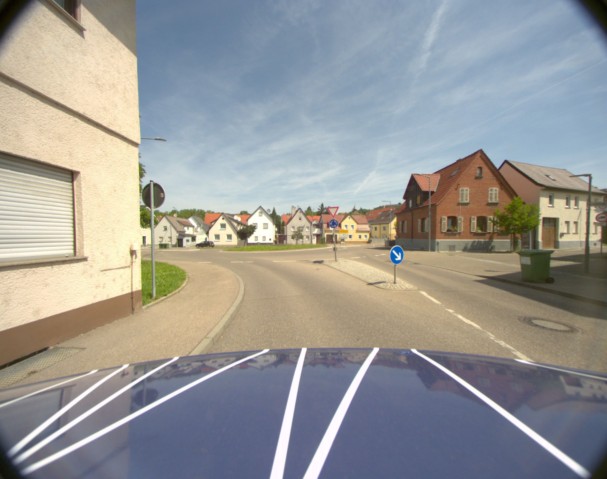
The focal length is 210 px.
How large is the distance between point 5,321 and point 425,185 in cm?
2807

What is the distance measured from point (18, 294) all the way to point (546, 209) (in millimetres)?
32826

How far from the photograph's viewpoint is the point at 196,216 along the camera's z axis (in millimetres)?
59857

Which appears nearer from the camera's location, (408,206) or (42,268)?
(42,268)

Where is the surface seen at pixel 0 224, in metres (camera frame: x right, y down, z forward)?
(-3.47, -0.20, 2.43)

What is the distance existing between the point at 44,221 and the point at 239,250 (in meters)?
22.2

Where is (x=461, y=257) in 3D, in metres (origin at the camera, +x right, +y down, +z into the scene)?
(13.10, 1.31, 17.83)

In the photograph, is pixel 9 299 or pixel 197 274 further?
pixel 197 274

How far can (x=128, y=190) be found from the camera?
398 cm

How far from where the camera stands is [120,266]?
3808 mm

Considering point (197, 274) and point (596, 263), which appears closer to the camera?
point (197, 274)

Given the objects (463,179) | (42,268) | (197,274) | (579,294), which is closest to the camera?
(42,268)

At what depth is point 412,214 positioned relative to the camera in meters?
25.6

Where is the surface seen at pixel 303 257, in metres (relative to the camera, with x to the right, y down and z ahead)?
(-0.09, 1.28, 17.62)

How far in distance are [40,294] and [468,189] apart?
26.7 metres

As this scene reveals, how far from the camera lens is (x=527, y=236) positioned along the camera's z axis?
20671 millimetres

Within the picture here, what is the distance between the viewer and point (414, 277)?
953 centimetres

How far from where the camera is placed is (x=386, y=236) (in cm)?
5731

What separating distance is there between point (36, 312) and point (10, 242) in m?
0.90

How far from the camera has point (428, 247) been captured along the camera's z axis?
72.4ft

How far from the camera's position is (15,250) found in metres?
2.56

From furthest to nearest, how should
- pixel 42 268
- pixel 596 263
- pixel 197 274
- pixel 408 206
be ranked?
pixel 408 206
pixel 596 263
pixel 197 274
pixel 42 268

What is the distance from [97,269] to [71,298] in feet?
1.70
